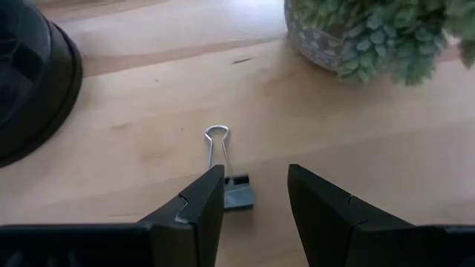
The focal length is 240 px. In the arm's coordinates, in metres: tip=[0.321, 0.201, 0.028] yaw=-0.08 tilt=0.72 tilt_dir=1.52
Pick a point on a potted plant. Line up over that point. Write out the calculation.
Potted plant: pixel (371, 37)
Where the gripper would land: (258, 189)
Error right in the picture ≈ 0.046 m
Error up in the picture ≈ 0.052 m
Picture right, in the arm's axes = (cos(yaw), sin(yaw)) = (cos(-0.08), sin(-0.08)) = (0.997, -0.080)
Picture up, in the arm's axes = (-sin(yaw), cos(yaw)) = (0.080, 0.997)
Move = error right * picture right + error up * picture up = 0.046 * (0.997, -0.080) + 0.052 * (0.080, 0.997) = (0.050, 0.048) m
Goal = tip + move = (0.321, 0.201) + (0.050, 0.048) = (0.371, 0.249) m
Distance to move = sqrt(0.050^2 + 0.048^2) = 0.069 m
Already lined up (within 0.02 m)? 0.069 >= 0.02, so no
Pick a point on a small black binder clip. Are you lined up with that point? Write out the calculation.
Small black binder clip: pixel (236, 194)
Where the gripper would land: (258, 189)
Error right in the picture ≈ -0.013 m
Error up in the picture ≈ -0.004 m
Picture right, in the arm's axes = (cos(yaw), sin(yaw)) = (cos(-0.08), sin(-0.08)) = (0.997, -0.080)
Picture up, in the arm's axes = (-sin(yaw), cos(yaw)) = (0.080, 0.997)
Move = error right * picture right + error up * picture up = -0.013 * (0.997, -0.080) + (-0.004) * (0.080, 0.997) = (-0.013, -0.003) m
Goal = tip + move = (0.321, 0.201) + (-0.013, -0.003) = (0.308, 0.198) m
Distance to move = sqrt((-0.013)^2 + (-0.003)^2) = 0.013 m
Lined up (within 0.02 m)? 0.013 < 0.02, so yes
